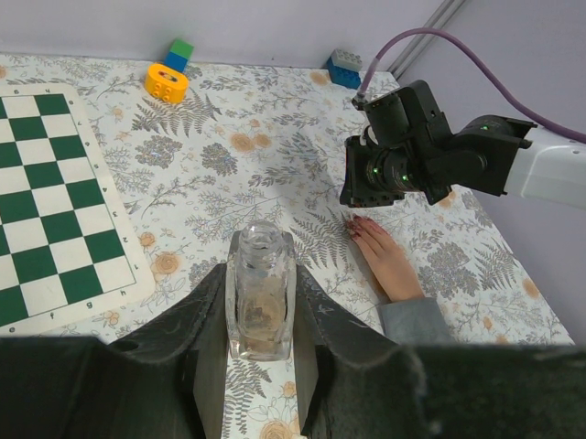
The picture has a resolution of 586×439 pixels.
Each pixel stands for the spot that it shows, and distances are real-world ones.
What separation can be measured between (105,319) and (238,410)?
175mm

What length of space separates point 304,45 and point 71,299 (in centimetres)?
63.7

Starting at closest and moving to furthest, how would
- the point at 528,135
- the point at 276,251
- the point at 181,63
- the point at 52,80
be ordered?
1. the point at 276,251
2. the point at 528,135
3. the point at 52,80
4. the point at 181,63

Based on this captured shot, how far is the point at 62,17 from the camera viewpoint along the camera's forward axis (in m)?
0.524

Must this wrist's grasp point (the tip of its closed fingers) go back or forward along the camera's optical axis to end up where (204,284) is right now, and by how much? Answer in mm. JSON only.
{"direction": "back", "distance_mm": 32}

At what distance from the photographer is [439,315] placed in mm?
566

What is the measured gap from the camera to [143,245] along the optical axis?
47.0 cm

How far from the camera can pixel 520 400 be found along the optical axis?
32 mm

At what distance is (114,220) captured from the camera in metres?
0.467

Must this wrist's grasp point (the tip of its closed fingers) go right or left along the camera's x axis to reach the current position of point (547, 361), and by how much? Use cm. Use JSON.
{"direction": "right", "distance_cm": 3.4}

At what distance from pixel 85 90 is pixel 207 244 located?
289 millimetres

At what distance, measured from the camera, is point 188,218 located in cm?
51.8

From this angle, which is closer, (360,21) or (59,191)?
(59,191)

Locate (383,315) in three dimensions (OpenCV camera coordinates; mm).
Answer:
(129, 139, 575)

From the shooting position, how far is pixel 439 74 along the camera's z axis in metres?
0.923

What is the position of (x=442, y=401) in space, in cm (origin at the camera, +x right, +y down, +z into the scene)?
(1.2, 1.4, 3.2)

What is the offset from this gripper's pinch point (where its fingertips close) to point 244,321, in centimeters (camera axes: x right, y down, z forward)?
(-0.3, 1.2, -2.6)

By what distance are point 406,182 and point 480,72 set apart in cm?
54.5

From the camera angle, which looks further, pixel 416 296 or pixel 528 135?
pixel 416 296

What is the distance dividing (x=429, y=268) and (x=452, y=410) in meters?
0.696

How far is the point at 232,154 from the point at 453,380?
0.601 metres

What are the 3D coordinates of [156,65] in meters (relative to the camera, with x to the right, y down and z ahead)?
(-0.211, -0.237, 0.592)

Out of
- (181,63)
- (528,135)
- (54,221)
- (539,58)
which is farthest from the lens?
(539,58)

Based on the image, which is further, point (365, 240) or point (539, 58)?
point (539, 58)

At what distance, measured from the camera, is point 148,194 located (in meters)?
0.508

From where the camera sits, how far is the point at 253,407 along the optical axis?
43.5cm

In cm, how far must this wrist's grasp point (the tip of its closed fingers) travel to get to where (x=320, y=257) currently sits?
44.5
